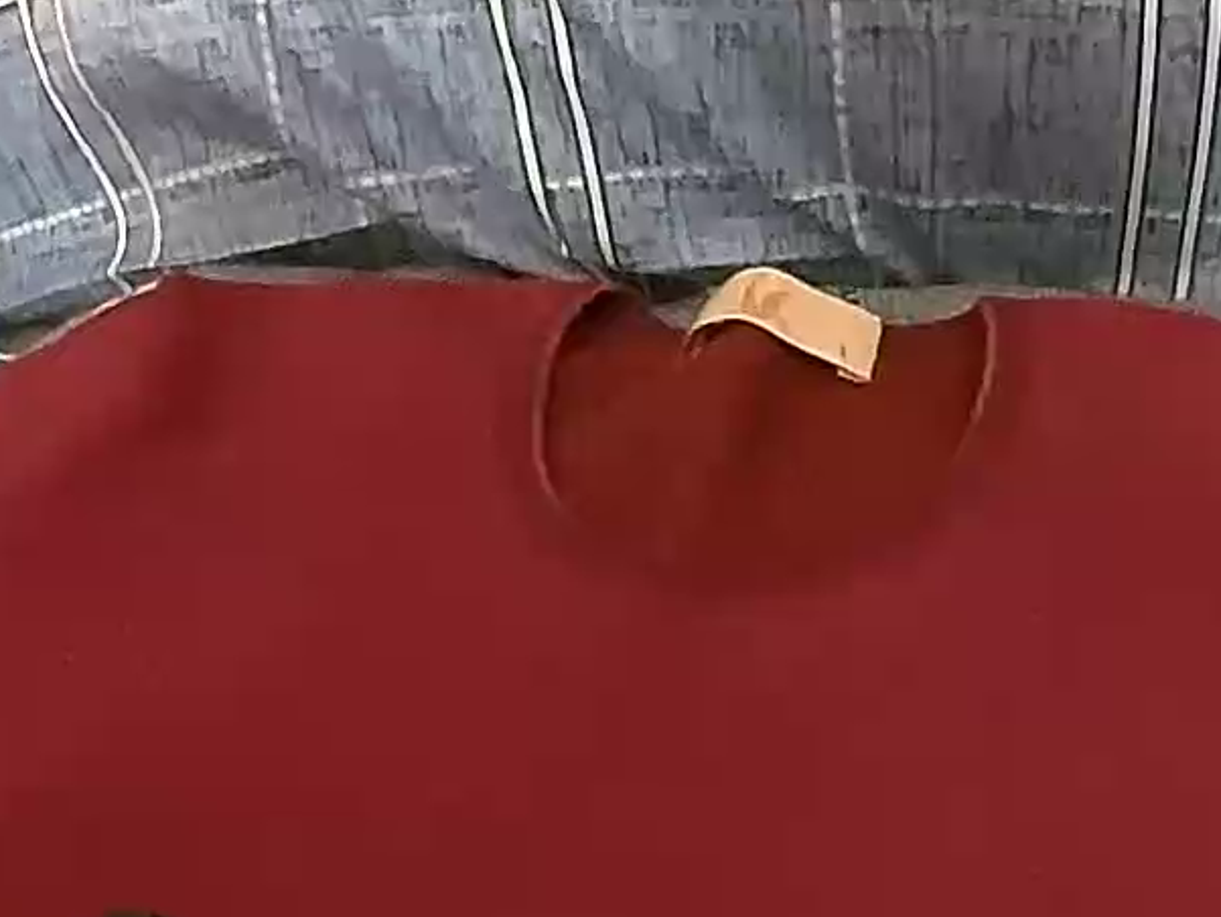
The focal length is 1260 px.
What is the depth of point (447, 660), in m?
0.198
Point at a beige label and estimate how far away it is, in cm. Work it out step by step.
Pixel: (785, 329)
Edge pixels: (708, 294), (879, 344)
Size in the image = √((879 - 708)² + (344 - 294)²) = 178 px
Physical size ≈ 3.8 cm
Depth = focal length · physical size / size in the image = 1260 · 3.8 / 178 = 26.9 cm
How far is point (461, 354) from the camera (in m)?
0.268
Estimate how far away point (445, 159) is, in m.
0.302
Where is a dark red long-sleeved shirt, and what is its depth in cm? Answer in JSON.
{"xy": [694, 796], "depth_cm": 17.5}
